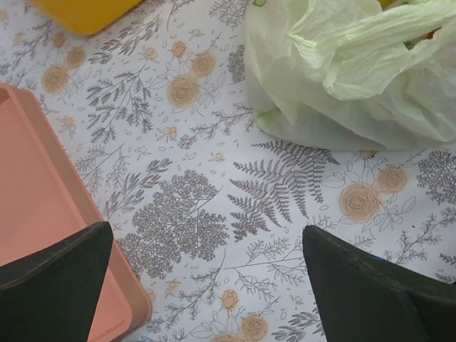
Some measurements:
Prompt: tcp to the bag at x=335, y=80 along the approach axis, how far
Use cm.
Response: Approximately 9 cm.

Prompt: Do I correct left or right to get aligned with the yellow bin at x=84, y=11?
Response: I'd say left.

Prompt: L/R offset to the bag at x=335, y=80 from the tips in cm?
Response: From here, 8 cm right.

